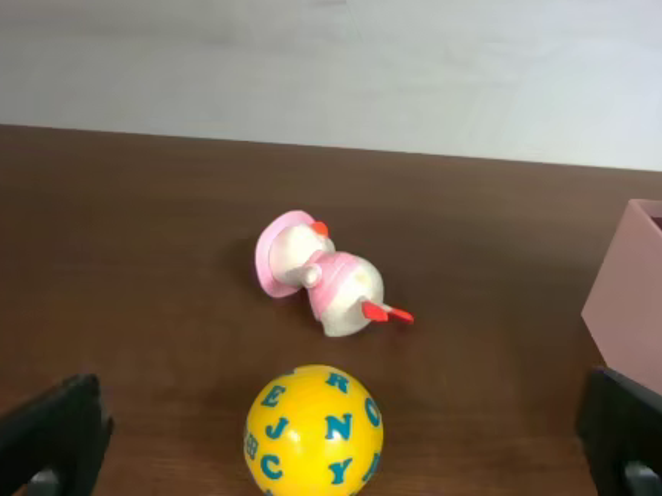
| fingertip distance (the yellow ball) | 0.141 m |
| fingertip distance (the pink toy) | 0.257 m |
